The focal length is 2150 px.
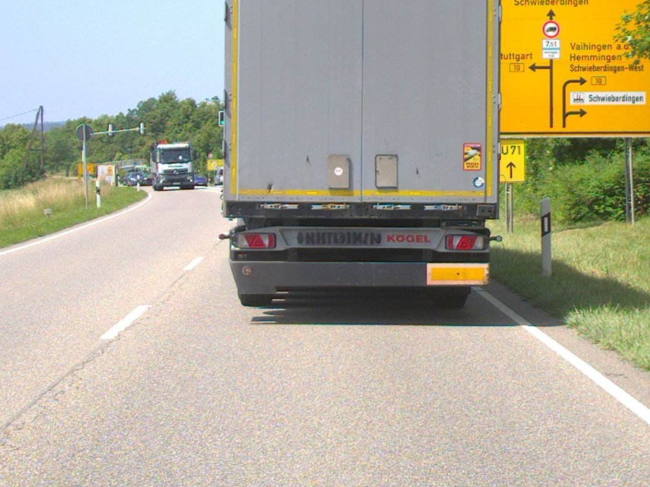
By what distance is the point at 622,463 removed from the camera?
11.1 meters

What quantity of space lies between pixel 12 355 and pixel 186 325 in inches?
116

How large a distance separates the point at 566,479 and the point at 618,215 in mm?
35750

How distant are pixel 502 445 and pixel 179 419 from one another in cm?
213

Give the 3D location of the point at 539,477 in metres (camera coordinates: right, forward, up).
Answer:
(1.05, 10.53, -1.14)

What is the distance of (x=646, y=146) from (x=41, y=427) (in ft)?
120

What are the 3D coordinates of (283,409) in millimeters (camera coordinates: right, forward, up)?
(-256, 13317, -1023)

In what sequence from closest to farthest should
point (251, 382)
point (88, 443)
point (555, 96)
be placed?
point (88, 443) → point (251, 382) → point (555, 96)

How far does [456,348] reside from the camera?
59.1ft

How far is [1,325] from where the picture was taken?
20.8 metres

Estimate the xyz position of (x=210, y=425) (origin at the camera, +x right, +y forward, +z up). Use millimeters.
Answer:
(-664, 12502, -1054)

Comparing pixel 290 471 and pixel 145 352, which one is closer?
pixel 290 471

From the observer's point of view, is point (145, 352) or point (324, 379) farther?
point (145, 352)

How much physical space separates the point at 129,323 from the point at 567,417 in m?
7.87

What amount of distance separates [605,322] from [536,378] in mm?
4368

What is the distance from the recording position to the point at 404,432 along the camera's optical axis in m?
12.3

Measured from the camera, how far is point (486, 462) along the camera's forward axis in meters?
11.0

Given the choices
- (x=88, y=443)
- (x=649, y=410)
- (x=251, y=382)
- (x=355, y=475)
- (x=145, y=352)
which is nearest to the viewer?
(x=355, y=475)

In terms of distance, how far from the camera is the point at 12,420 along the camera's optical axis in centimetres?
1276

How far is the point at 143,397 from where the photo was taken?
1396 centimetres

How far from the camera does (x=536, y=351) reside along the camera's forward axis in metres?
17.8

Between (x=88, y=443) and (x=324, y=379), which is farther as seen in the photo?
(x=324, y=379)

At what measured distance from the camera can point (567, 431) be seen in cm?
1231
